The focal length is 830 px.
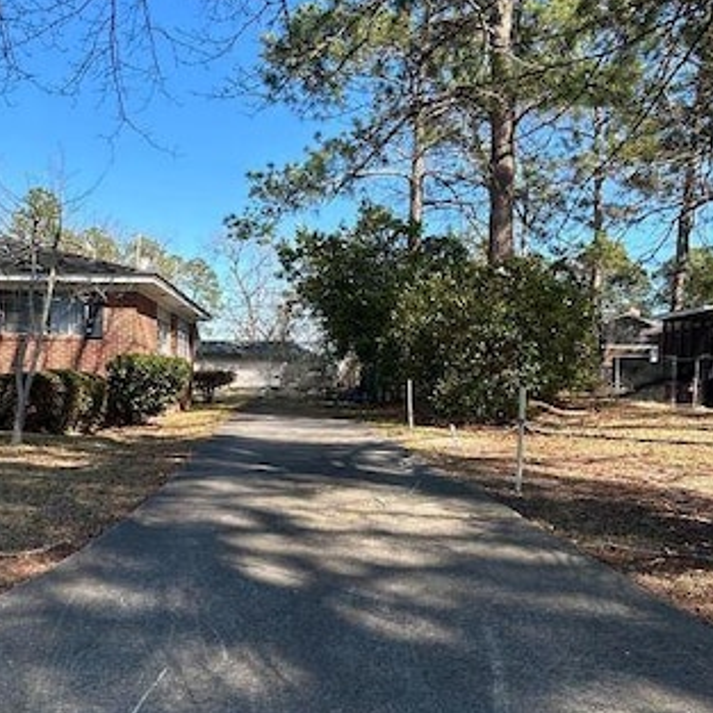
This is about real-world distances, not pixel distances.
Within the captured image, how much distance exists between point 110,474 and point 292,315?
24672 mm

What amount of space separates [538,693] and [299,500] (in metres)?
4.35

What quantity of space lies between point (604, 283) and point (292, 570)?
118 ft

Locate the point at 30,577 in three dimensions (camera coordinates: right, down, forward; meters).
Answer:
(-1.99, 1.35, 4.70)

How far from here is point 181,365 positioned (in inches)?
789

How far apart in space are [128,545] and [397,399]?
17922 mm

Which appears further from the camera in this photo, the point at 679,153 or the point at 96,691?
the point at 679,153

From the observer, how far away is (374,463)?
10456mm

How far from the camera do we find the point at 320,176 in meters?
18.3

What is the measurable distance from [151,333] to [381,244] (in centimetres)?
685

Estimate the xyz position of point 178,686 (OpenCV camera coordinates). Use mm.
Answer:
(-744, 1390, 3297)

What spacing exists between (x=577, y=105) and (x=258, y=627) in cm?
611

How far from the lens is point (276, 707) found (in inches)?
125

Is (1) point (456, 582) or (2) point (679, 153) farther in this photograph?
(2) point (679, 153)

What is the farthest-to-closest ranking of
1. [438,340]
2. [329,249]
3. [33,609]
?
1. [329,249]
2. [438,340]
3. [33,609]

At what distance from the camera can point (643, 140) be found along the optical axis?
9.31 meters

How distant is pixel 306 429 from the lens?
1566cm

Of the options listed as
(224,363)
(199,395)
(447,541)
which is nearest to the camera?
(447,541)

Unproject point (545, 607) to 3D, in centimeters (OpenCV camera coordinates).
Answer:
(101, 139, 469)

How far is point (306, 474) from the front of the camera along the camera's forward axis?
30.5ft

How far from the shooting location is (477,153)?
19.4 metres

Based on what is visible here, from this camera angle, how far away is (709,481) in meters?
9.32

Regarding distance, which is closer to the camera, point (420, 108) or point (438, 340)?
point (420, 108)
